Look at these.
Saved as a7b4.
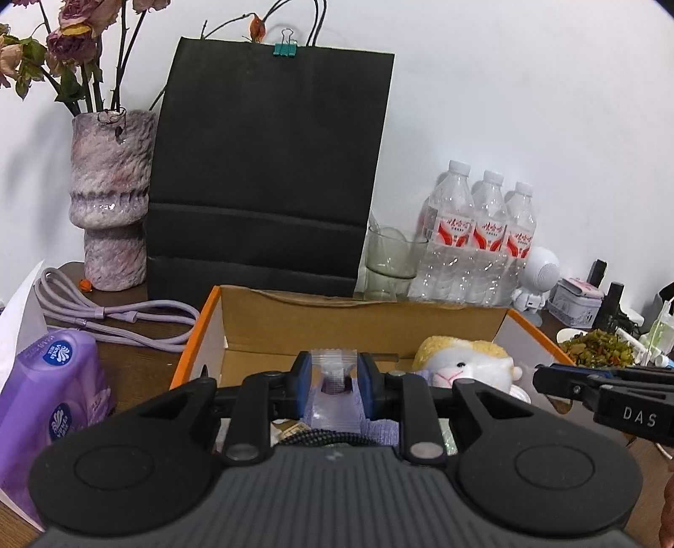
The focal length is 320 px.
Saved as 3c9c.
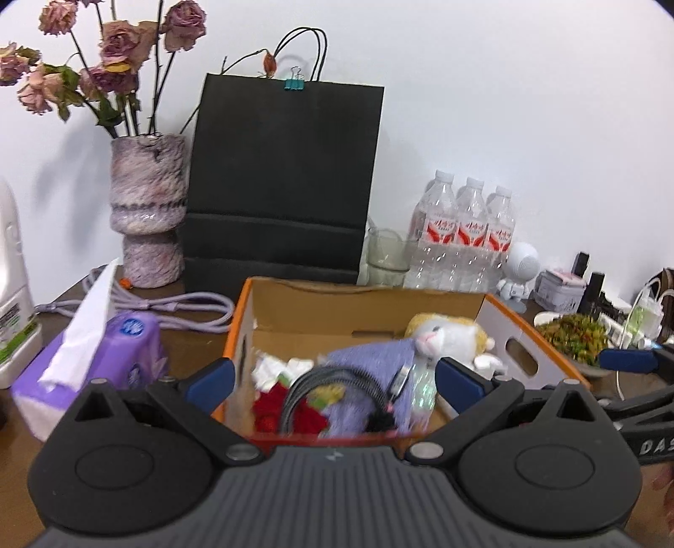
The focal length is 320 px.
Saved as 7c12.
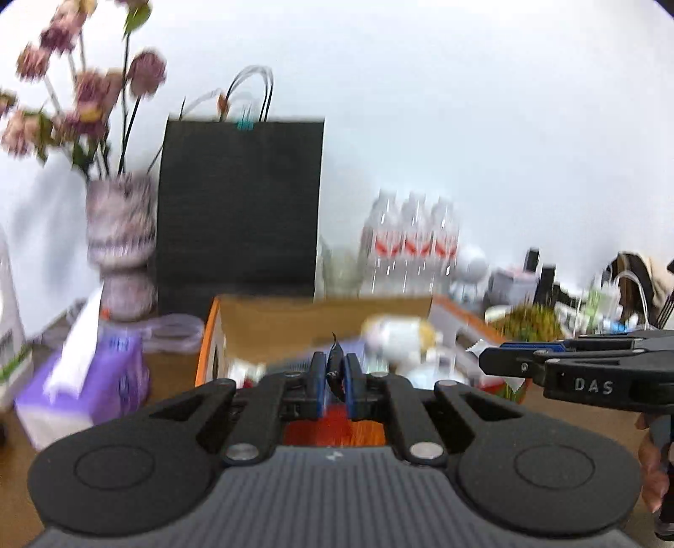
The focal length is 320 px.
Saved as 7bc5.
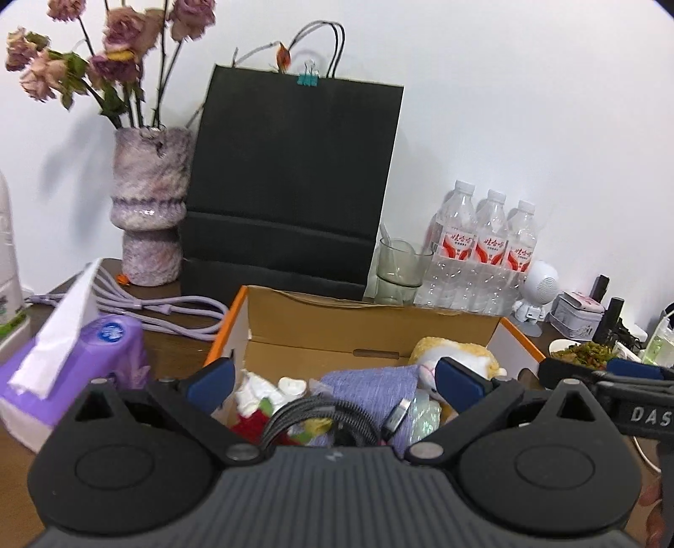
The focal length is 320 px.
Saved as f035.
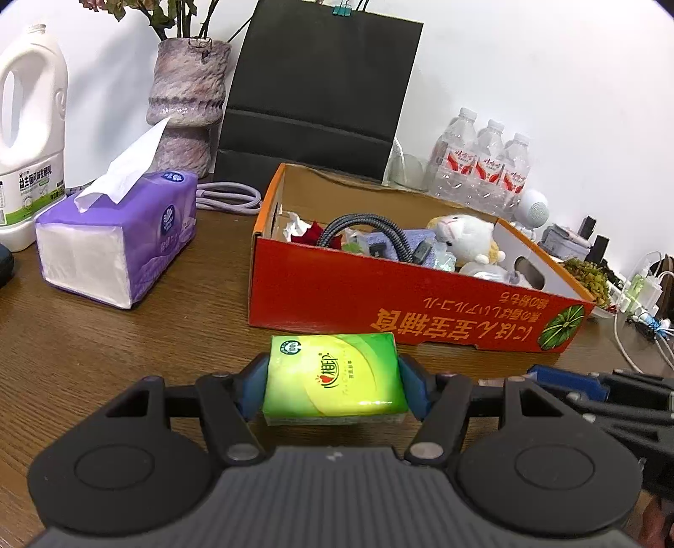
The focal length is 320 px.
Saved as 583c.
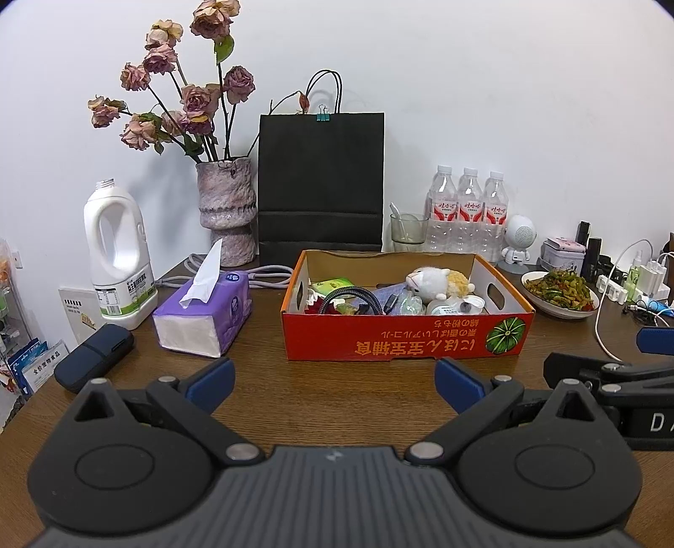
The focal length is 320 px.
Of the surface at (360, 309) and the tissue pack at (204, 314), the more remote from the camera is the surface at (360, 309).
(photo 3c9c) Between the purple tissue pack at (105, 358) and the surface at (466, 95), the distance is six hundred thirty-two millimetres.
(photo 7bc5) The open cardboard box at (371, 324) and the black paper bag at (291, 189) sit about one hundred ninety-one millimetres from each other.
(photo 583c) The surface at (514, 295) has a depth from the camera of four hundred fourteen millimetres.
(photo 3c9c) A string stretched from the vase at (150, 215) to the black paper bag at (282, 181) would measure two hundred two millimetres.
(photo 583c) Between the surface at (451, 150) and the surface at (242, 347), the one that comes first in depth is the surface at (242, 347).
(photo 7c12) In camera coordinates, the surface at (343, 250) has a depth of six hundred fifteen millimetres.
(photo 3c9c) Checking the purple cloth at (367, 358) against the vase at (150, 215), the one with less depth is the purple cloth.
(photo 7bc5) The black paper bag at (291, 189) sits three hundred seventy-nine millimetres from the camera.
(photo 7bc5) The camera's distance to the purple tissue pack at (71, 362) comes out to one hundred fifty-nine millimetres.
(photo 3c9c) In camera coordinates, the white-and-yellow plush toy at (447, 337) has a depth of two hundred seventy-seven millimetres.
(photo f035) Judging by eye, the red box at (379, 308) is two hundred fifteen millimetres from the camera.
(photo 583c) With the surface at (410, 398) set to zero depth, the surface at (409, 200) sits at three hundred seventy-six millimetres.
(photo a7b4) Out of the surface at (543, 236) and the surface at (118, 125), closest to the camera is the surface at (118, 125).
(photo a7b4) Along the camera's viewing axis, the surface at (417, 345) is three hundred thirty millimetres out.
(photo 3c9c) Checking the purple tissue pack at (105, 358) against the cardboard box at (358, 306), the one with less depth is the purple tissue pack.
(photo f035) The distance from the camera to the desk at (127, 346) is one hundred seventy millimetres.
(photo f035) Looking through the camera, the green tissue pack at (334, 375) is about one hundred thirty-eight millimetres away.
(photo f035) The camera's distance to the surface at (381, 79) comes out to three hundred eighty-three millimetres.
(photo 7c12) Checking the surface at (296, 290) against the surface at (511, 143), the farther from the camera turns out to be the surface at (511, 143).
